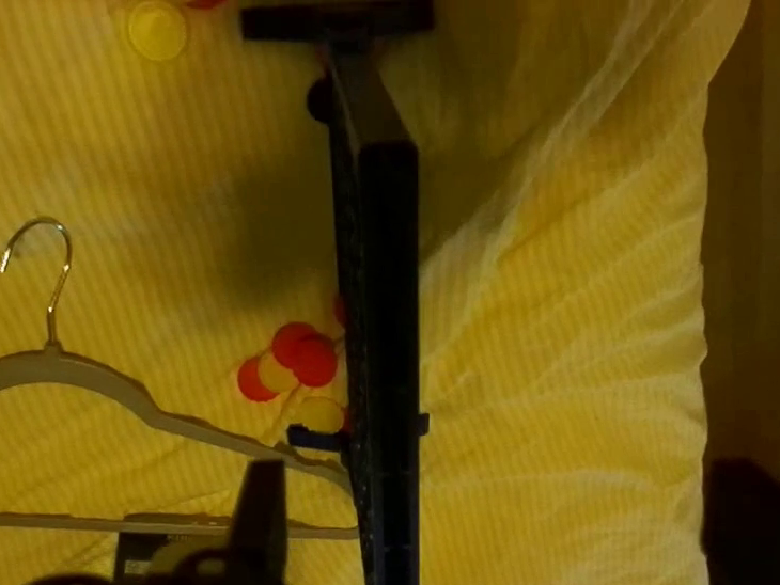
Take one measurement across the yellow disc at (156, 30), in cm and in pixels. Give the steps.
Actual size ≈ 2.9 cm
Edges: (127, 30), (186, 30)
Apparent size = 186 − 127 = 59 px
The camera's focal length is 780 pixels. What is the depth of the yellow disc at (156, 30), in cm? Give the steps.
Distance from the camera = focal length × actual size / apparent size = 780 × 2.9 / 59 = 38.3 cm
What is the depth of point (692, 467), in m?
0.63
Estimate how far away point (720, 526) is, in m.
0.16
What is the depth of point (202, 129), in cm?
42.5
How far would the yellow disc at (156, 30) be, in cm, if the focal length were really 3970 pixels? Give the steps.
Distance from the camera = focal length × actual size / apparent size = 3970 × 2.9 / 59 = 195.1 cm
